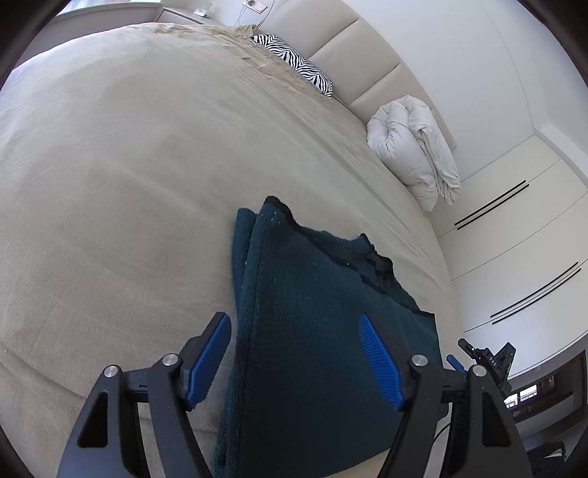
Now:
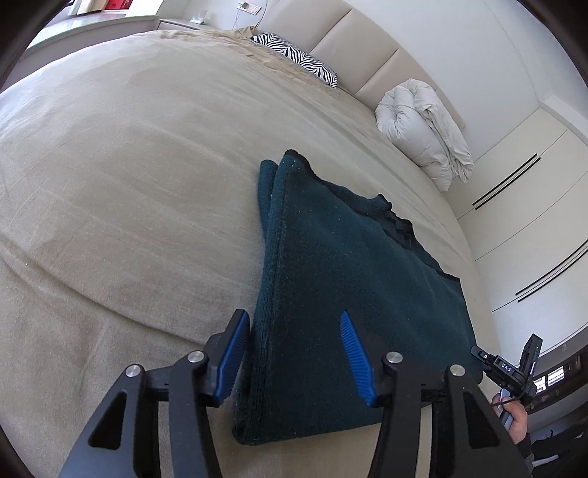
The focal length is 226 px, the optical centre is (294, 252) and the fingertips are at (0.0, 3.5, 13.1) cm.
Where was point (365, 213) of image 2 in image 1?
[345, 262]
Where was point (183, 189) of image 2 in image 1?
[149, 259]
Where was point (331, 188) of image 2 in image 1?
[312, 238]
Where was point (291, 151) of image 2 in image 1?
[272, 198]
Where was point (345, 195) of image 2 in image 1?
[326, 243]
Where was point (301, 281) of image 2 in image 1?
[273, 363]
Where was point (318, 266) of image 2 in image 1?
[291, 342]
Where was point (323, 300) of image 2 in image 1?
[290, 375]
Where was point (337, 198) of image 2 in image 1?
[317, 249]
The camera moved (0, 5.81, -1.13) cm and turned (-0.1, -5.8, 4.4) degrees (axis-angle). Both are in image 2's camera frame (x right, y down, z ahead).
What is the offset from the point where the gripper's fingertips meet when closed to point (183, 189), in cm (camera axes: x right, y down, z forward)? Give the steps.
In image 1: (149, 259)
Lens distortion: too large to triangulate
Depth ≈ 14.9 cm
Right of the camera ≈ -8.3 cm
Down from the camera ≈ -4.7 cm
Offset = (right, down, depth) − fingertips = (-8.3, -4.7, 14.9) − (0.0, 3.5, 13.1) = (-8.3, -8.2, 1.8) cm
Between the fingers? no
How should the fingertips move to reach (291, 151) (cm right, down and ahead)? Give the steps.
In image 1: (272, 198)
Lens distortion: too large to triangulate
Depth ≈ 24.5 cm
Right of the camera ≈ -0.3 cm
Down from the camera ≈ -11.8 cm
Offset = (right, down, depth) − fingertips = (-0.3, -11.8, 24.5) − (0.0, 3.5, 13.1) = (-0.3, -15.3, 11.4) cm
Between the fingers? no
